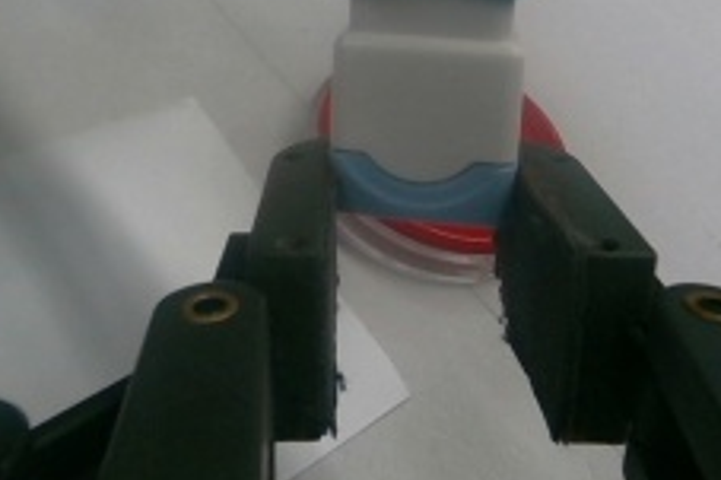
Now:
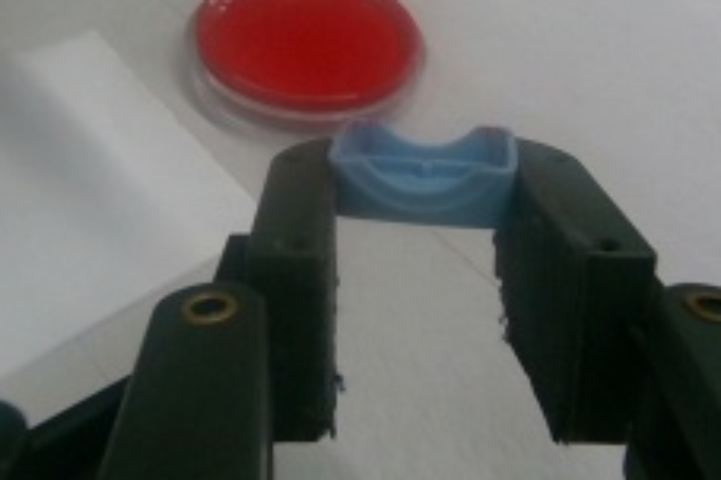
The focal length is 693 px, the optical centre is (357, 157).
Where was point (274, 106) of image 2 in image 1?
[414, 238]
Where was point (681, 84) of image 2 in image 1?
out of view
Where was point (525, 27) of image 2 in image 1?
[656, 142]
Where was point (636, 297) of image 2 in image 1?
on the gripper
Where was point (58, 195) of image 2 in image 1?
hidden
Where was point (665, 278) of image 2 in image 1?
out of view
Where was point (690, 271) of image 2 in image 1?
out of view
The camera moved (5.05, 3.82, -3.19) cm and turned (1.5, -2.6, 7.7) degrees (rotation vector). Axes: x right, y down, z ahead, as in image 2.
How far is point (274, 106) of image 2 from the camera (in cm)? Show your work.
In image 1: (414, 238)
Lens distortion: small
Corrected for the turn = (414, 238) rotated by (-1.5, 2.6, -7.7) degrees = (458, 246)
Shift in x = 458 − 274 = 184 px
Pixels from centre = 458 − 357 = 101 px
Depth = (focal length × move right − pixels from centre × move ahead) ÷ shift = (693 × 5.05 − 101 × (-3.19)) ÷ 184 = (3499.65 − (-322.19)) ÷ 184 = 3821.84 ÷ 184 = 20.8 cm
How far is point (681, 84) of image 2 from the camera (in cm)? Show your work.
In image 1: out of view, so can't triangulate
Depth by eye ≈ 26.1 cm
